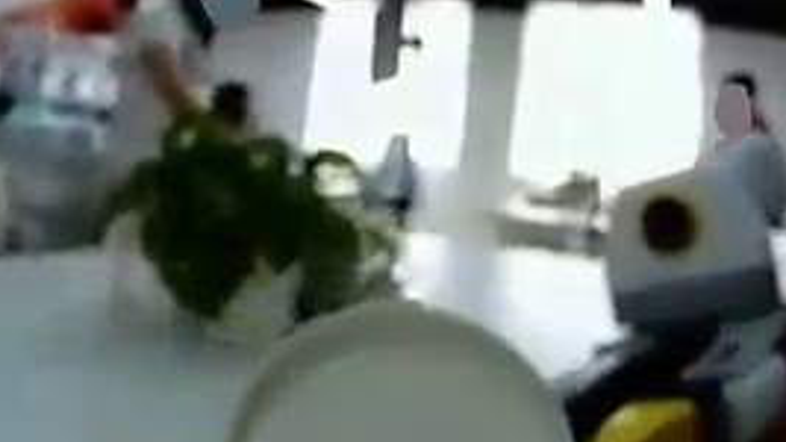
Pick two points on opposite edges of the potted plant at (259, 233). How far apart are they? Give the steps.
Actual span ≈ 38.2 cm
Edges: (114, 193), (386, 269)
Span in pixels = √((386 − 114)² + (269 − 193)²) = 282 px
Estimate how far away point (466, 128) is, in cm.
556.9
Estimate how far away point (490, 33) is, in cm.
553.4
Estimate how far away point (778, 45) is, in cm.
459.8
